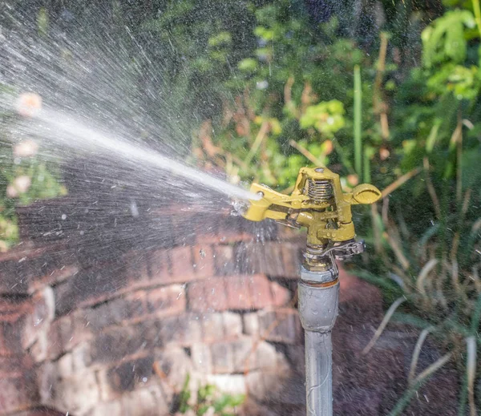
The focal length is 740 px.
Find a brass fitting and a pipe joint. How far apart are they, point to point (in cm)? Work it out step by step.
Brass fitting: pixel (316, 214), depth ≈ 78.0 cm
Pipe joint: pixel (318, 305), depth ≈ 78.0 cm
Offset across the image ≈ 9.6 cm
Depth offset = 78.0 - 78.0 = 0.0 cm
Distance = √(offset across the image² + depth offset²) = √(9.6² + 0.0²) = 9.6 cm
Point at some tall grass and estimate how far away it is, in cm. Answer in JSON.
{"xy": [357, 122], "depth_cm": 102.6}
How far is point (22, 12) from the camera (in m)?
1.103
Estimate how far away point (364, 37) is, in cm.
102.7
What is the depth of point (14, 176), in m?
1.121
